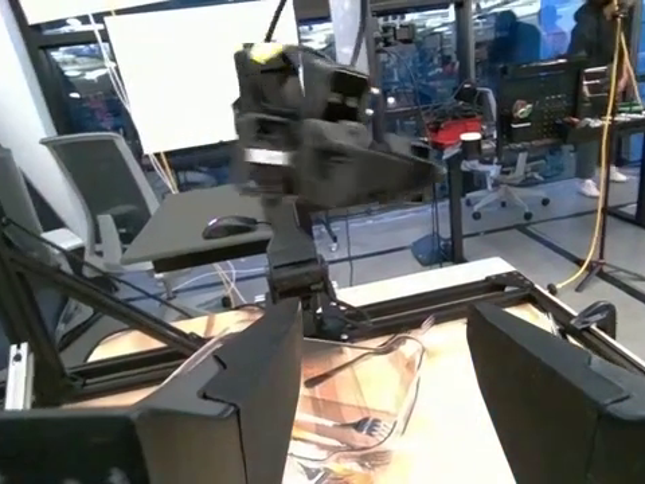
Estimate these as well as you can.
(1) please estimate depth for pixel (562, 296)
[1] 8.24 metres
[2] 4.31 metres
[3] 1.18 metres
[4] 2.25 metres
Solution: [4]
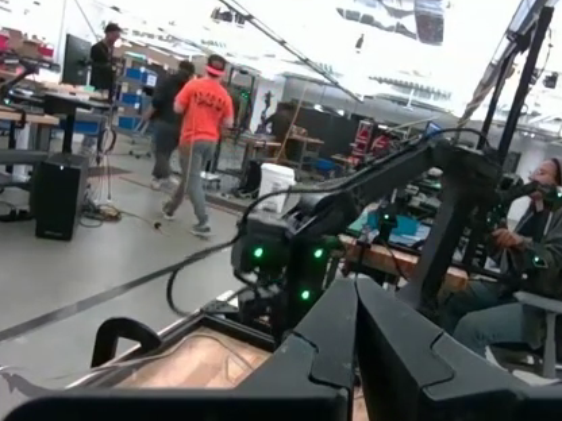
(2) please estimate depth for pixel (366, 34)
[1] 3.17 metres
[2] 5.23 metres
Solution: [2]
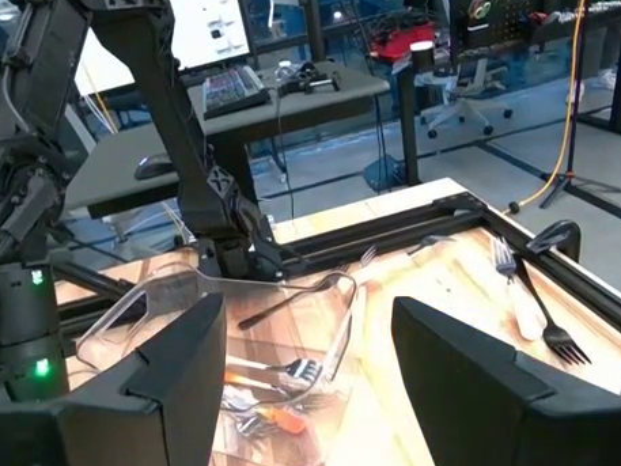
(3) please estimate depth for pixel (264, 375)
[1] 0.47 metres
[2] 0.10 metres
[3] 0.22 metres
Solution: [1]
